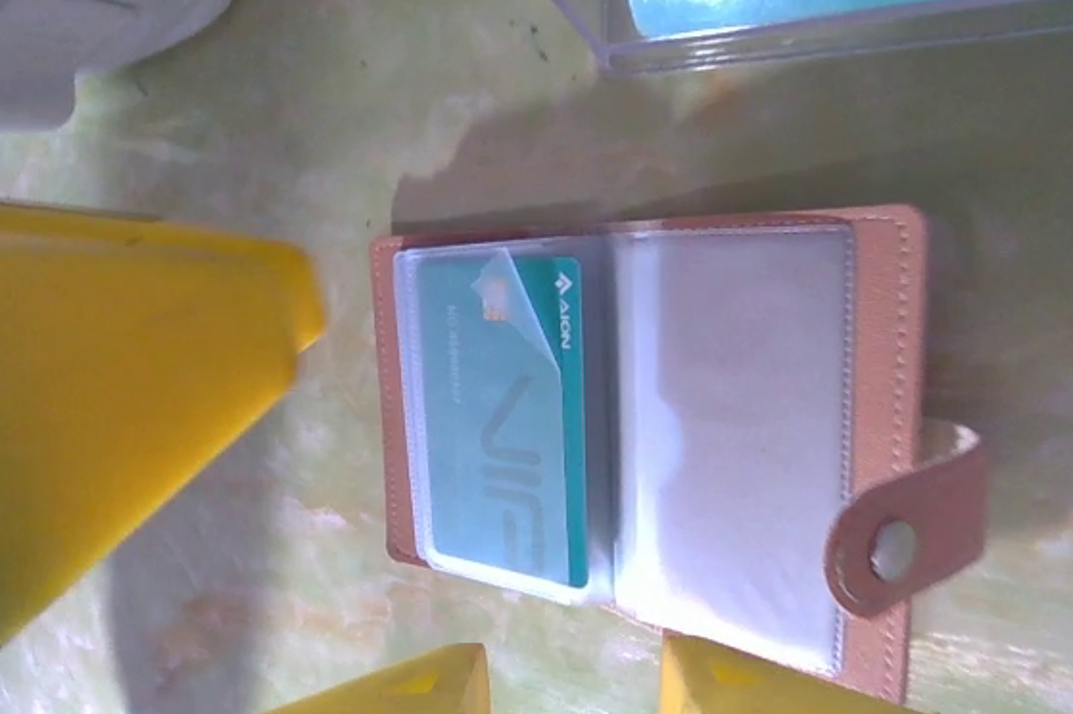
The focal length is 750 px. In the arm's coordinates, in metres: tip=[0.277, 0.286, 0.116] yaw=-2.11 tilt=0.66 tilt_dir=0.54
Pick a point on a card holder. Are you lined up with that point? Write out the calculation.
Card holder: at (766, 511)
Going straight down, the gripper lands at: (788, 505)
Error right in the image ≈ -0.004 m
Error up in the image ≈ -0.003 m
Image right, in the arm's axes = (cos(yaw), sin(yaw)) = (cos(-2.11), sin(-2.11)) = (-0.513, -0.858)
Image up, in the arm's axes = (-sin(yaw), cos(yaw)) = (0.858, -0.513)
Move = error right × image right + error up × image up = -0.004 × (-0.513, -0.858) + (-0.003) × (0.858, -0.513) = (-0.001, 0.005) m
Target = tip + move = (0.277, 0.286) + (-0.001, 0.005) = (0.276, 0.291) m
Distance to move = √((-0.001)² + 0.005²) = 0.005 m
Lined up (within 0.02 m)? 0.005 < 0.02, so yes
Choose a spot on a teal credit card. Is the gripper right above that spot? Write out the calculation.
Teal credit card: at (501, 319)
Going straight down, the gripper lands at: (788, 505)
Error right in the image ≈ -0.076 m
Error up in the image ≈ 0.039 m
Image right, in the arm's axes = (cos(yaw), sin(yaw)) = (cos(-2.11), sin(-2.11)) = (-0.513, -0.858)
Image up, in the arm's axes = (-sin(yaw), cos(yaw)) = (0.858, -0.513)
Move = error right × image right + error up × image up = -0.076 × (-0.513, -0.858) + 0.039 × (0.858, -0.513) = (0.072, 0.045) m
Target = tip + move = (0.277, 0.286) + (0.072, 0.045) = (0.349, 0.331) m
Distance to move = √(0.072² + 0.045²) = 0.085 m
Lined up (within 0.02 m)? 0.085 ≥ 0.02, so no
